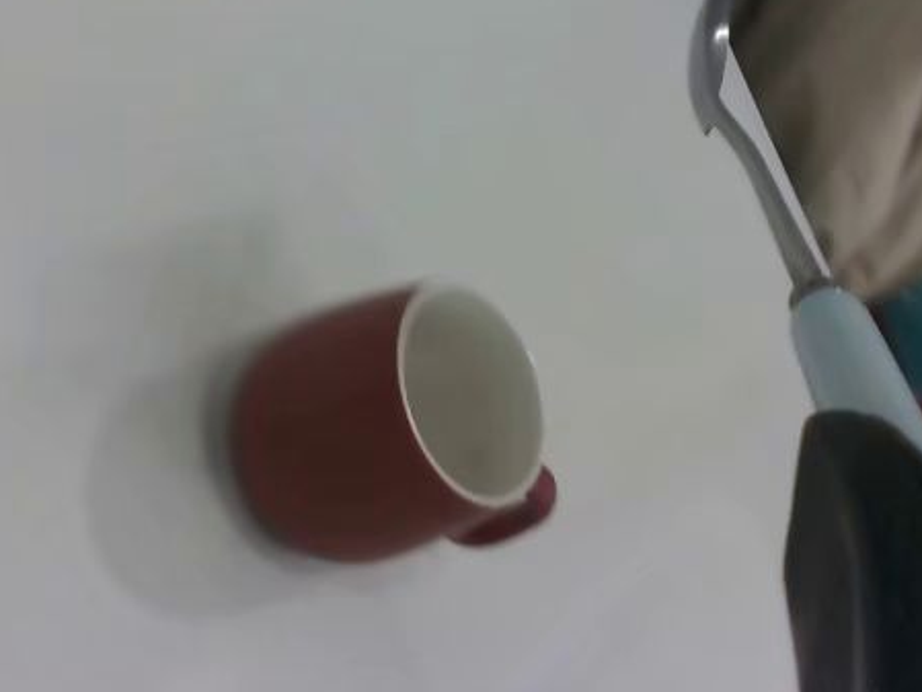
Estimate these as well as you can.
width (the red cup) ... 0.107 m.
